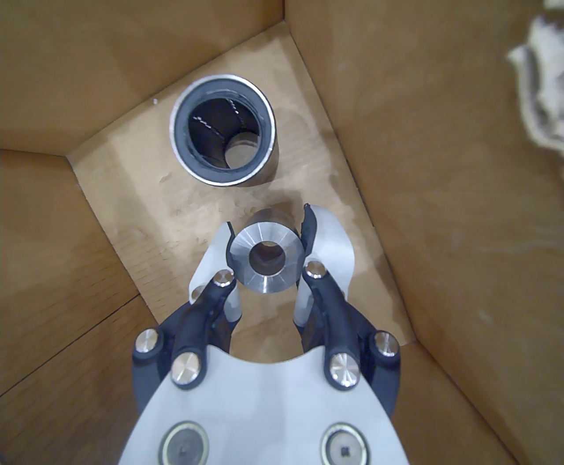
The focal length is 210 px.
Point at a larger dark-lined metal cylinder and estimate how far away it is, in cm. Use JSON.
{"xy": [222, 128], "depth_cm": 13.3}
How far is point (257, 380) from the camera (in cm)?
5.7
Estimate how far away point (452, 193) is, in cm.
6.9
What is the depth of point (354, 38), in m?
0.081
